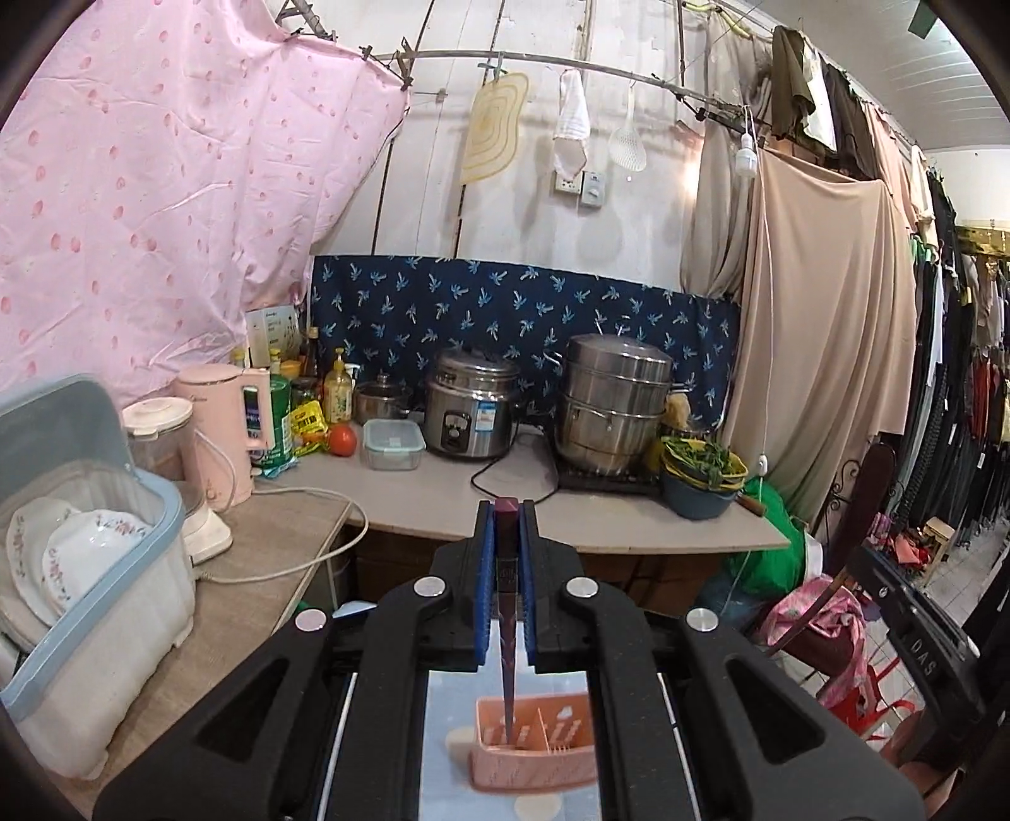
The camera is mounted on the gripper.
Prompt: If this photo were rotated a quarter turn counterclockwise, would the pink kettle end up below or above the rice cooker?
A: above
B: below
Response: B

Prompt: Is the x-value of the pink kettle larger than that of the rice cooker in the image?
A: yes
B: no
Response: B

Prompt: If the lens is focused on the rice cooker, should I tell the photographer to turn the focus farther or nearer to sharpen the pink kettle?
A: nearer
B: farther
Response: A

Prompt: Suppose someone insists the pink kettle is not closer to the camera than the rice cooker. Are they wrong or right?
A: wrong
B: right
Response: A

